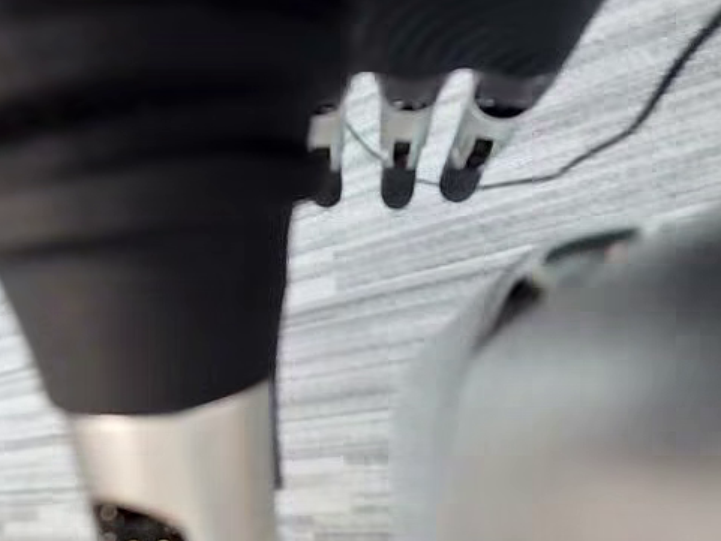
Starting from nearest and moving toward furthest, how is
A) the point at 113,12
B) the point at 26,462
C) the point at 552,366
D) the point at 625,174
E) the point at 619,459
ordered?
the point at 113,12 → the point at 619,459 → the point at 552,366 → the point at 625,174 → the point at 26,462

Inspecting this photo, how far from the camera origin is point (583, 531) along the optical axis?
0.418 ft

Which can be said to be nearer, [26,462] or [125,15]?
[125,15]

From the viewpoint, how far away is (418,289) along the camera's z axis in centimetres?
67.5

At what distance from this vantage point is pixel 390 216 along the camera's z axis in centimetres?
71.5

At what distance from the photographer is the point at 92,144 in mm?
39

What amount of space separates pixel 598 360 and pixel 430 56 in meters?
0.113

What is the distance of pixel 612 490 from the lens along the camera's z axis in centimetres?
12.7

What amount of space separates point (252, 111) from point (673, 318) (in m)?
0.146

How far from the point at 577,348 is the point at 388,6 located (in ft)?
0.422

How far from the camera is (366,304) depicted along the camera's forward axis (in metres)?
0.703

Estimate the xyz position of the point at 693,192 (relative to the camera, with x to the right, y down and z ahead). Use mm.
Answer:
(389, -90, 566)

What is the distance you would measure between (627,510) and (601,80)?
2.101 feet

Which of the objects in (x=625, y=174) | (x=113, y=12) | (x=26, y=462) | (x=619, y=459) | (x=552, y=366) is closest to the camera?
(x=113, y=12)

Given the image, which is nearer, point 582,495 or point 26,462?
point 582,495

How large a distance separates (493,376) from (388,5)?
14.8 centimetres

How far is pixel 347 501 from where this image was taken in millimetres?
652

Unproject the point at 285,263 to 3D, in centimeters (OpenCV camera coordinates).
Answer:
(-1.0, -0.1, 6.0)

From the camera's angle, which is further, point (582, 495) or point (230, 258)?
point (582, 495)

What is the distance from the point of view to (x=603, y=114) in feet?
2.040

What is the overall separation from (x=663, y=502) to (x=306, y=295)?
0.651 meters

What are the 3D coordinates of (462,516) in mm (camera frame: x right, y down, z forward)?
(37, 90, 162)

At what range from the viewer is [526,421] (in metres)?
0.155
